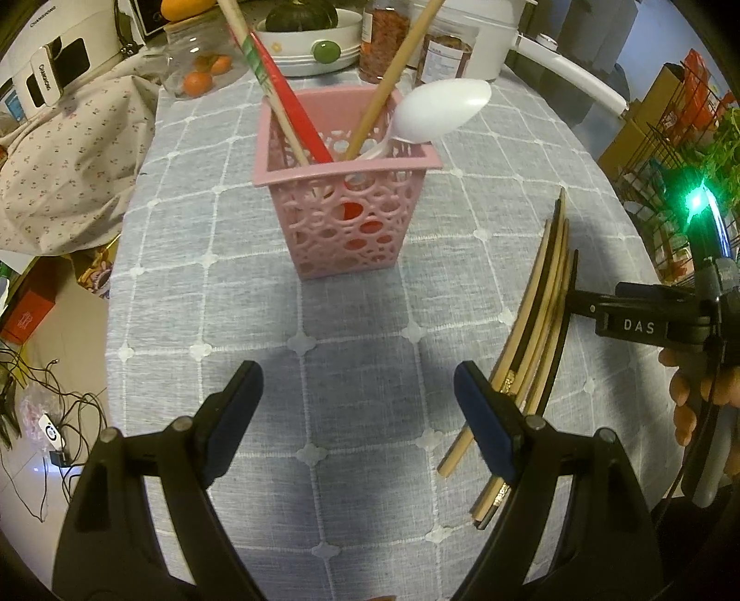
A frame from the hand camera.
- please estimate depth for the spot at (358, 253)
Round it. Tell me briefly.
- Around 17 centimetres.
- Quick check: how far is the spot at (366, 122) from the spot at (488, 396)? Round it. Tell me briefly.
- I'd say 15 centimetres.
- Next: depth of the spot at (366, 122) minus depth of the spot at (488, 396). Round it. Tell me briefly.
- By about 6 centimetres.
- Could you check which is nearer to the camera, the spot at (433, 428) or the spot at (498, 459)? Tell me briefly.
- The spot at (498, 459), I think.
- What's the distance between the spot at (433, 428) and the spot at (482, 137)? Round it. Tell me briefly.
- Roughly 29 centimetres.
- whats closer to the camera the spot at (386, 404) or the spot at (482, 137)
Tell me briefly.
- It's the spot at (386, 404).
- distance from the spot at (498, 459) to the spot at (386, 404)? Round it. Tell me briefly.
- Around 10 centimetres, point to point.
